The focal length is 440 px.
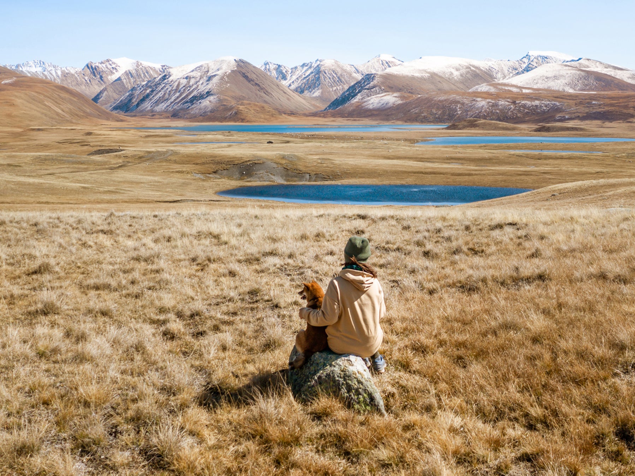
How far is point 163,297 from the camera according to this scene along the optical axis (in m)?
8.82

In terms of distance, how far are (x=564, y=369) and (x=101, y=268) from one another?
10.2 metres

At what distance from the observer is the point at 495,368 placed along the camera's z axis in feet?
17.5

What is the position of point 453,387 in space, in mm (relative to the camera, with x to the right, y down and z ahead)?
(1635, 1786, 5096)

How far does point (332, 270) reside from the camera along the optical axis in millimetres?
10792

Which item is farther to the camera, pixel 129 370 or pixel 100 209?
pixel 100 209

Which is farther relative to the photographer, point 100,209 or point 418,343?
point 100,209

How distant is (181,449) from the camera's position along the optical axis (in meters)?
4.25

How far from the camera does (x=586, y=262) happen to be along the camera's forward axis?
365 inches

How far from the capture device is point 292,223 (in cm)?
1742

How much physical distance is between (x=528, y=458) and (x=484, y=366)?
5.18 ft

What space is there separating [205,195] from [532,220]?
3855 cm

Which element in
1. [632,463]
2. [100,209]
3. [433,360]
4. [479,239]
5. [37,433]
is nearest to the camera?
[632,463]

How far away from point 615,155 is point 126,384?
87771 mm

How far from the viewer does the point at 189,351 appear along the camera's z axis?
6649mm

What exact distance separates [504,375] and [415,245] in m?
8.00

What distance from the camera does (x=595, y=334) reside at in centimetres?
573

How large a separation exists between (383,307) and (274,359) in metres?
1.92

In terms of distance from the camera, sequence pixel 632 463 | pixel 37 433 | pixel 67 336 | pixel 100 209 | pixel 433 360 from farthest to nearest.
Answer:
1. pixel 100 209
2. pixel 67 336
3. pixel 433 360
4. pixel 37 433
5. pixel 632 463

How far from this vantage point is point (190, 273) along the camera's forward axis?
34.8 feet

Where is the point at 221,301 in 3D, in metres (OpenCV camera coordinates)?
(-1.88, 1.26, 8.77)

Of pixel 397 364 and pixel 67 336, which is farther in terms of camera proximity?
pixel 67 336

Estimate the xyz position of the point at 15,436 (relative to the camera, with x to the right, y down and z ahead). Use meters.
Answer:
(-2.88, 1.91, 4.41)
